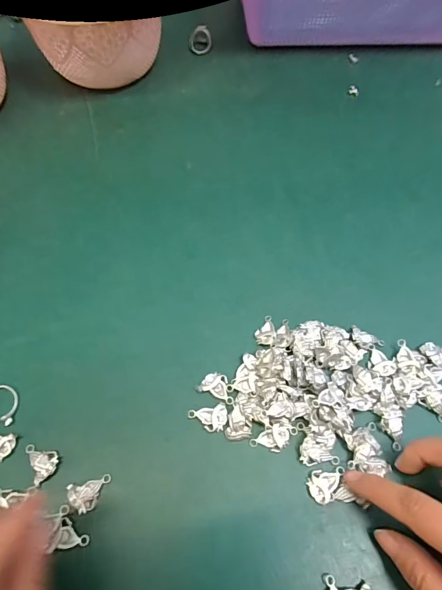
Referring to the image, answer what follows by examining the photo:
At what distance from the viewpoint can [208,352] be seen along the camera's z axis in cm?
25.2

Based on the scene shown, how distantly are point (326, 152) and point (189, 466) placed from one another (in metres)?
0.281

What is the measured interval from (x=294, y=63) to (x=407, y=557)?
1.426 feet

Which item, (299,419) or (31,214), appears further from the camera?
(31,214)

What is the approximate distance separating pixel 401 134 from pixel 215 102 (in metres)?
0.179

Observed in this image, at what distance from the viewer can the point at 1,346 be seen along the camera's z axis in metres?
0.256

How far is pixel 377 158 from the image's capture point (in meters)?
0.340

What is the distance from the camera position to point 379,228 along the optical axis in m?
0.306

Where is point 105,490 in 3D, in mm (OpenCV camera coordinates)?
(-65, 110, 215)

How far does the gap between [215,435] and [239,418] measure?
18 millimetres

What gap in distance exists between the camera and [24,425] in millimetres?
232

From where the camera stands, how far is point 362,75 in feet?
1.307

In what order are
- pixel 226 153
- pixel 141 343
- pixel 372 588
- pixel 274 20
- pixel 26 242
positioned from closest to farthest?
pixel 372 588 → pixel 141 343 → pixel 26 242 → pixel 226 153 → pixel 274 20

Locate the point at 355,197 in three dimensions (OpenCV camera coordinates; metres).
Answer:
(0.113, -0.082, 0.319)

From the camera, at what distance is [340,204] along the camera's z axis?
0.315m

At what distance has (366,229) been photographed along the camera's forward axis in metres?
0.305

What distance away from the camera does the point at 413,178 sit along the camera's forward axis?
0.328 meters

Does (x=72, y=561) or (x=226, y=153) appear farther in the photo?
(x=226, y=153)

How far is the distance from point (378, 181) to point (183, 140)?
17.7 cm

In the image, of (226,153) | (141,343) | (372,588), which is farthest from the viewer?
(226,153)

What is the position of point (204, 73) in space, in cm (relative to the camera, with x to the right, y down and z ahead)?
(-1.8, -23.3, 40.2)

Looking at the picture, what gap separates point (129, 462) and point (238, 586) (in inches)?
3.34
